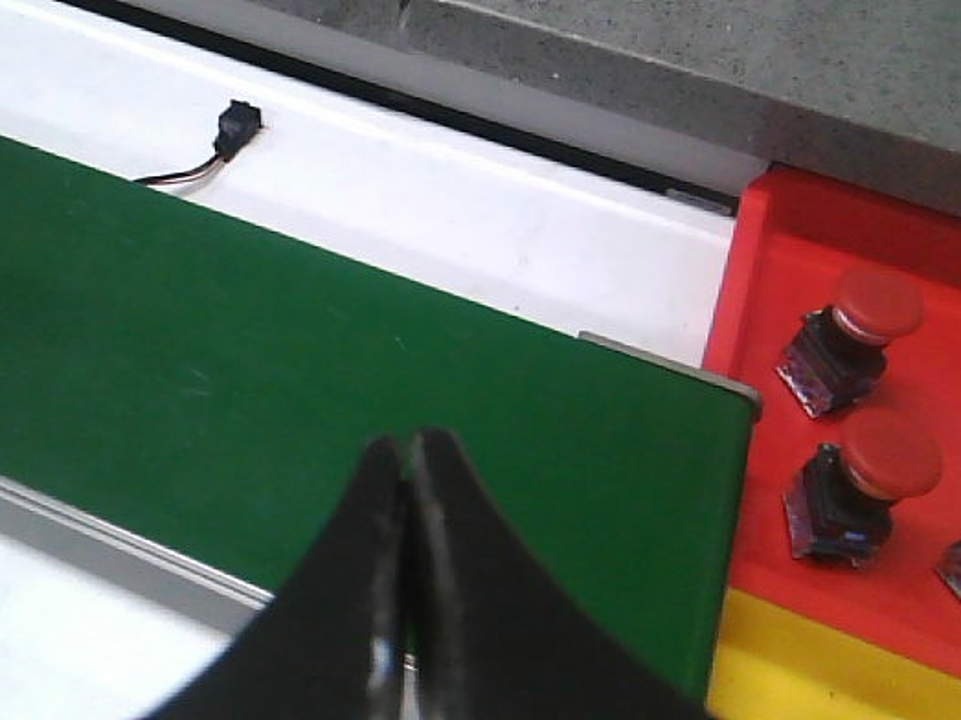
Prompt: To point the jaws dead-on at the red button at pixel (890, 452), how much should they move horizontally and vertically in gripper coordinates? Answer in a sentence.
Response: The sideways and vertical offset from the gripper's axis to the red button at pixel (890, 452) is 180 millimetres to the right and 120 millimetres down.

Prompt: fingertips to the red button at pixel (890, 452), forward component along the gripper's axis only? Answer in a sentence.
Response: The remaining forward travel before the fingers are even with the red button at pixel (890, 452) is 202 millimetres.

